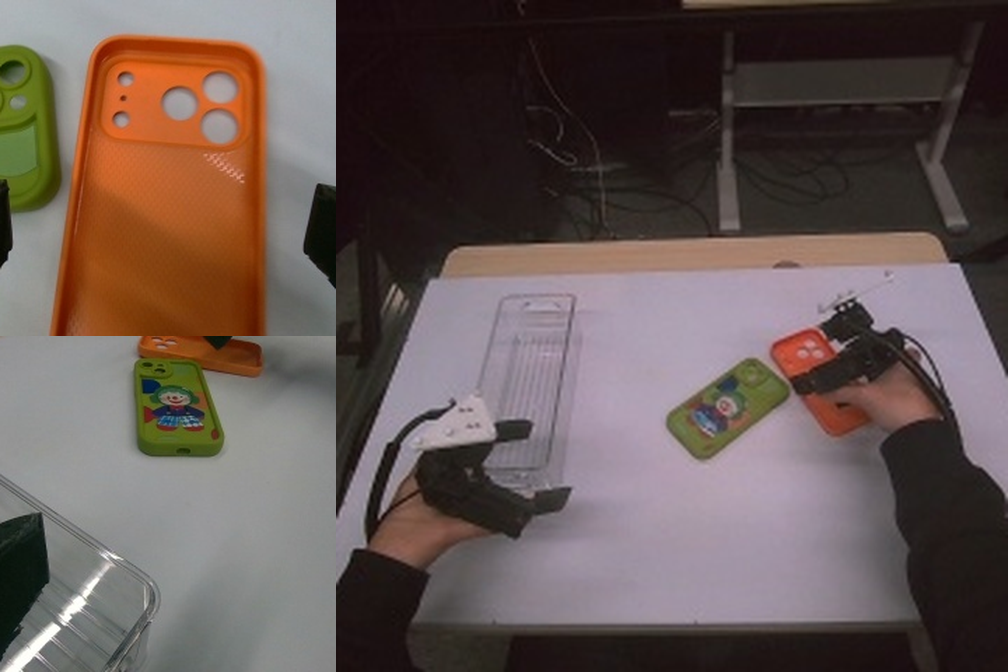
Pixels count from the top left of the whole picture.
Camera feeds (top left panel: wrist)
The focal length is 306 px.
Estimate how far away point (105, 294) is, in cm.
11.8
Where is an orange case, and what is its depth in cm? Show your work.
Location: (166, 203)
Opposite edges: (72, 185), (263, 187)
Apparent span = √((263 - 72)² + (187 - 185)²) = 191 px
Real span ≈ 7.7 cm
Distance = focal length × real span / apparent span = 306 × 7.7 / 191 = 12.3 cm
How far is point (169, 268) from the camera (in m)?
0.119
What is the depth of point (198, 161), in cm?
12.9
